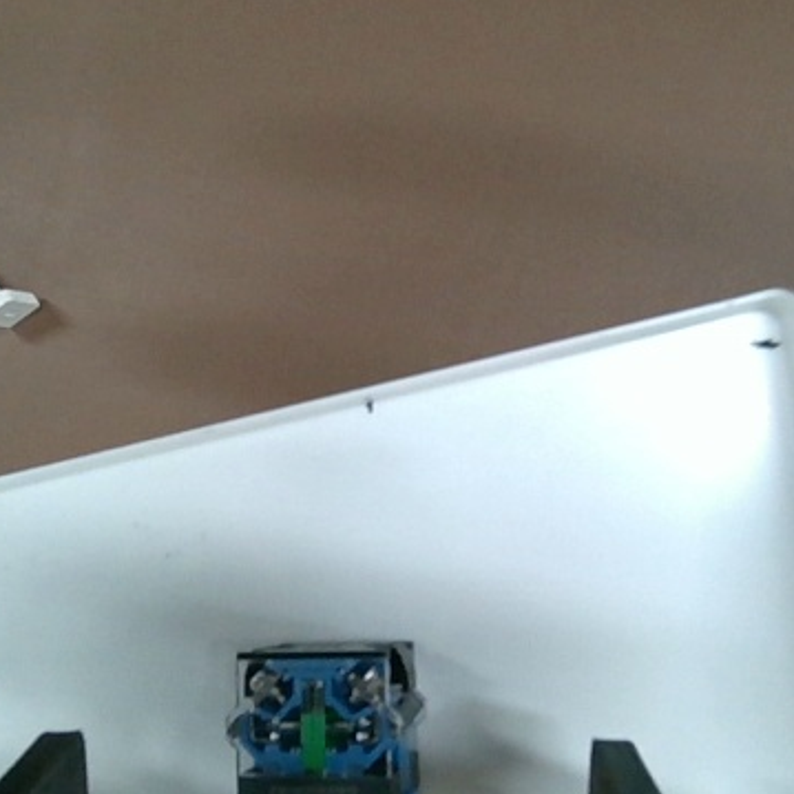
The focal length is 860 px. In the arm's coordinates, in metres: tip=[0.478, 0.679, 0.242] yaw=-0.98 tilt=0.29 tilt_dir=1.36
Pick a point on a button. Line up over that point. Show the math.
Button: at (326, 739)
Where the gripper would land: (357, 742)
Offset right in the image ≈ -0.007 m
Offset up in the image ≈ 0.000 m
Image right, in the arm's axes = (cos(yaw), sin(yaw)) = (cos(-0.98), sin(-0.98)) = (0.557, -0.830)
Image up, in the arm's axes = (-sin(yaw), cos(yaw)) = (0.830, 0.557)
Move = offset right · image right + offset up · image up = -0.007 · (0.557, -0.830) + 0.000 · (0.830, 0.557) = (-0.004, 0.006) m
Goal = tip + move = (0.478, 0.679) + (-0.004, 0.006) = (0.474, 0.685) m
Distance to move = √((-0.004)² + 0.006²) = 0.007 m
Lined up already (within 0.02 m)? 0.007 < 0.02, so yes
